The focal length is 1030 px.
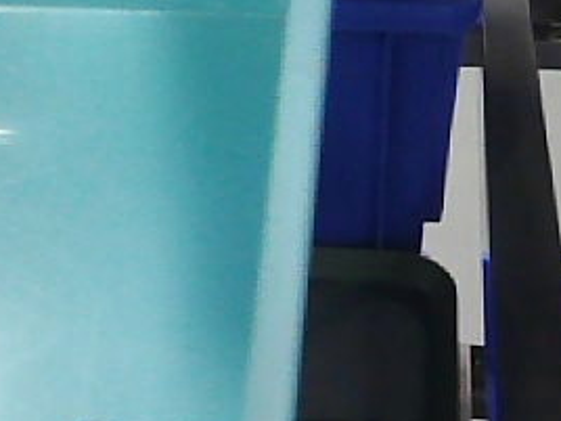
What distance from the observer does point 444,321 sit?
1.731 ft

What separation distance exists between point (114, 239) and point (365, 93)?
29.4 cm

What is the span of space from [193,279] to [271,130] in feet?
0.12

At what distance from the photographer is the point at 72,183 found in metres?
0.22

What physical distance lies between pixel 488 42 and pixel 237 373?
57.9 cm

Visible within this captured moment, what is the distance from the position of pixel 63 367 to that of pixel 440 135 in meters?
0.33

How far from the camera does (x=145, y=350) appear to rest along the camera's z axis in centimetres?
21.1

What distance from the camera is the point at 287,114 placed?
0.12 meters

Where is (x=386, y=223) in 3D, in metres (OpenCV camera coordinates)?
(0.054, 0.006, 0.531)

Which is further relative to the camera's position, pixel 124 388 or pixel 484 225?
pixel 484 225

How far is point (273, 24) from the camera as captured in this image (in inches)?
9.22

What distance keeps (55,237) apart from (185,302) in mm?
30

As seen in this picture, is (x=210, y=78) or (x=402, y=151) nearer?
(x=210, y=78)

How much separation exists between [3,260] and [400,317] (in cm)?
33.9

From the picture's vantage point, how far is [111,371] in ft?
0.69

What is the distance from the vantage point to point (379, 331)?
0.52 meters

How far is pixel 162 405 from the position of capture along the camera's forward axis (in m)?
0.21

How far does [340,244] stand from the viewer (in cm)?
54.4

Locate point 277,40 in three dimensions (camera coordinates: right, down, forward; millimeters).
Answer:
(-1, -38, 233)

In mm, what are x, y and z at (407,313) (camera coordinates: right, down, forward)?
(64, 52, 527)
